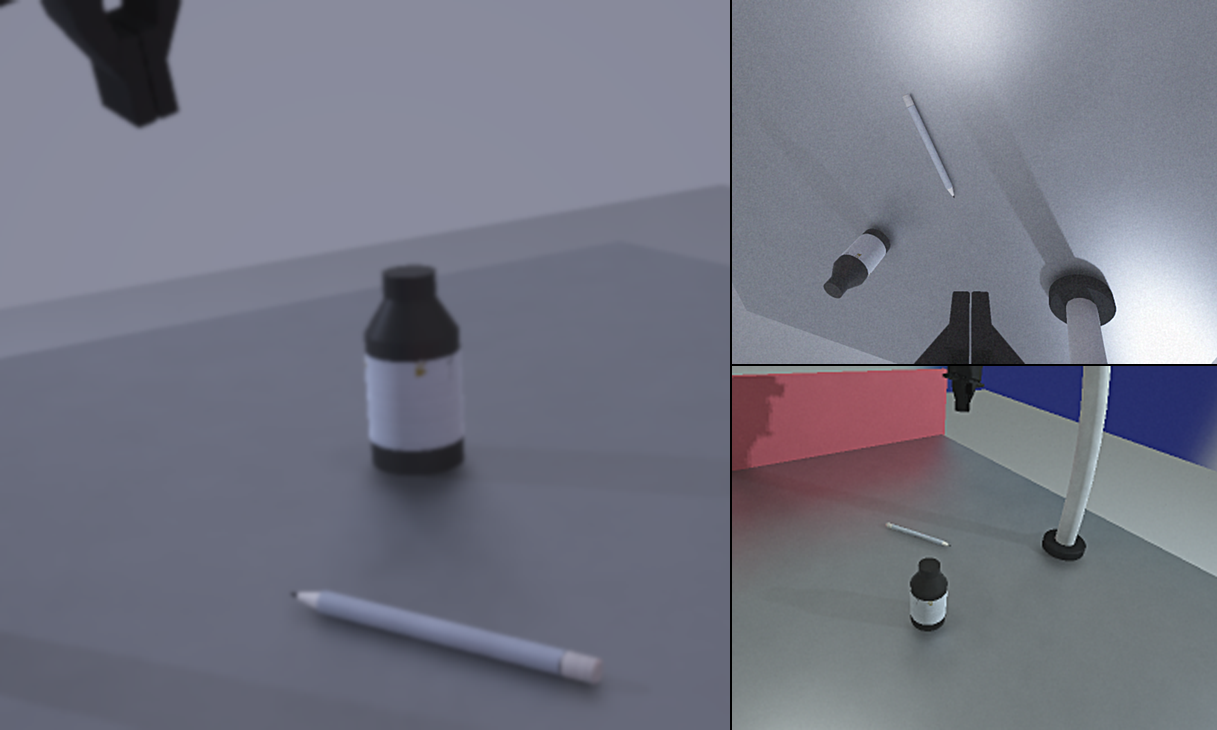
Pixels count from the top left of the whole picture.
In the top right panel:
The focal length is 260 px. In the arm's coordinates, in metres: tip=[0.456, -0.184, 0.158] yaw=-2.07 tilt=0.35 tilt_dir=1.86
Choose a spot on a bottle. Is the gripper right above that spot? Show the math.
Bottle: pixel (857, 262)
Spot straight below the gripper: (1020, 144)
Gap right in the image ≈ -0.214 m
Gap up in the image ≈ -0.179 m
Image right, in the arm's axes = (cos(yaw), sin(yaw)) = (cos(-2.07), sin(-2.07)) = (-0.479, -0.878)
Image up, in the arm's axes = (-sin(yaw), cos(yaw)) = (0.878, -0.479)
Move = gap right × image right + gap up × image up = -0.214 × (-0.479, -0.878) + (-0.179) × (0.878, -0.479) = (-0.055, 0.274) m
Goal = tip + move = (0.456, -0.184) + (-0.055, 0.274) = (0.401, 0.090) m
Distance to move = √((-0.055)² + 0.274²) = 0.279 m
Lined up (within 0.02 m)? 0.279 ≥ 0.02, so no
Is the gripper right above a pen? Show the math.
Pen: pixel (927, 142)
Spot straight below the gripper: (1020, 144)
Gap right in the image ≈ -0.117 m
Gap up in the image ≈ -0.005 m
Image right, in the arm's axes = (cos(yaw), sin(yaw)) = (cos(-2.07), sin(-2.07)) = (-0.479, -0.878)
Image up, in the arm's axes = (-sin(yaw), cos(yaw)) = (0.878, -0.479)
Move = gap right × image right + gap up × image up = -0.117 × (-0.479, -0.878) + (-0.005) × (0.878, -0.479) = (0.052, 0.105) m
Goal = tip + move = (0.456, -0.184) + (0.052, 0.105) = (0.508, -0.079) m
Distance to move = √(0.052² + 0.105²) = 0.117 m
Lined up (within 0.02 m)? 0.117 ≥ 0.02, so no
